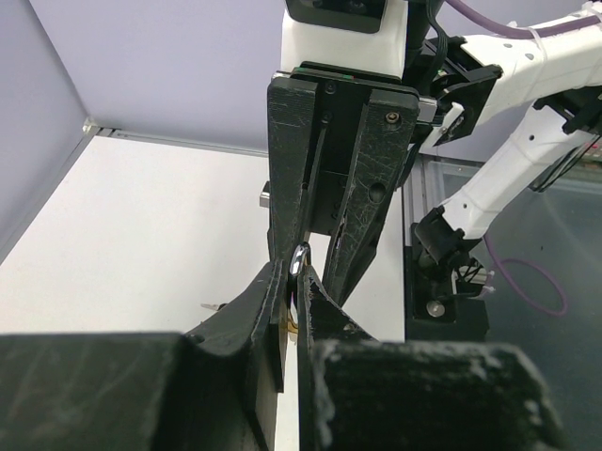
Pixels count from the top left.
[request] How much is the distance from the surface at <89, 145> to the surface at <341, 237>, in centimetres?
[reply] Estimated: 83.9 centimetres.
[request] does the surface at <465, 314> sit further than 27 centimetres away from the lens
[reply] Yes
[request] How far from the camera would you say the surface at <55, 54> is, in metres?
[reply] Estimated at 0.737 metres.
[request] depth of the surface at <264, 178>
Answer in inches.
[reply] It's about 30.8 inches away.
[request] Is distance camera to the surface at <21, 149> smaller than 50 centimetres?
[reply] No
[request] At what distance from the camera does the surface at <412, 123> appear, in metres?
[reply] Close to 0.160 metres.
